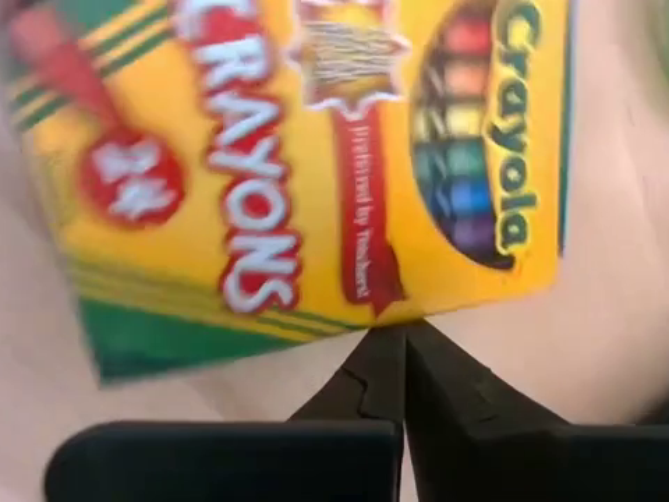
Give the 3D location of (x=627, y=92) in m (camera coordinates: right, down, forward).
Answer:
(0.083, -0.045, 0.121)

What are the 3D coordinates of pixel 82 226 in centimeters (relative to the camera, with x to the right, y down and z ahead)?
(-4.1, -0.4, 7.7)

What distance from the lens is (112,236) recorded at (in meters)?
0.078

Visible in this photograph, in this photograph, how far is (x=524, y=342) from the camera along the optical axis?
13.5 centimetres

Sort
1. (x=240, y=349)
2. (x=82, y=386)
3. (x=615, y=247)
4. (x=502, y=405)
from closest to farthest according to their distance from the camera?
(x=502, y=405) → (x=240, y=349) → (x=82, y=386) → (x=615, y=247)

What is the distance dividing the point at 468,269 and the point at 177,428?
69 mm

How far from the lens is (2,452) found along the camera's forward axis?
0.107 m

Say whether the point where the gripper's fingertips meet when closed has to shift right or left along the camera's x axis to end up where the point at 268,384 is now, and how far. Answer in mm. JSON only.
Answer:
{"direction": "left", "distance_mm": 35}

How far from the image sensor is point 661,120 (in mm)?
126

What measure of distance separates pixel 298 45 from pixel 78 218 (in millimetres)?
46

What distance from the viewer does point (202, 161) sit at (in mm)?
78

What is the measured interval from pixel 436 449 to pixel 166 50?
0.077 meters

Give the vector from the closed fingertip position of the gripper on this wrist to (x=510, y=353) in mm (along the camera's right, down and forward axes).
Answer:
(36, 12, 27)

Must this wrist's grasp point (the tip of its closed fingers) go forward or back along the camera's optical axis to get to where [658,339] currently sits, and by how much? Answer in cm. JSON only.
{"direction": "forward", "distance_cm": 4.2}

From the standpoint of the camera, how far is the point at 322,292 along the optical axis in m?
0.087

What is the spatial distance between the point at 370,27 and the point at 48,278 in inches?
3.27

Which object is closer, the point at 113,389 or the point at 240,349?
the point at 240,349

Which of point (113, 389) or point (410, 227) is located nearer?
point (410, 227)

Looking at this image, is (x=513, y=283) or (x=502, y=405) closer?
(x=502, y=405)

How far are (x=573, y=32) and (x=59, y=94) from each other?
11.5 cm

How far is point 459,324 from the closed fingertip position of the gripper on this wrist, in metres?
0.026

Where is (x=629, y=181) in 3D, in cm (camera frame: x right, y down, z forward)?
(8.9, -2.1, 12.9)

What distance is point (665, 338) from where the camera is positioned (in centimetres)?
15.1

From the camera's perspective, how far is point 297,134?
0.079m

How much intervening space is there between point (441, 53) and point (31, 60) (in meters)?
0.066

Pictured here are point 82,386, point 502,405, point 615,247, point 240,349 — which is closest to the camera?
point 502,405

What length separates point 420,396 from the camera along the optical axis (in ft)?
0.265
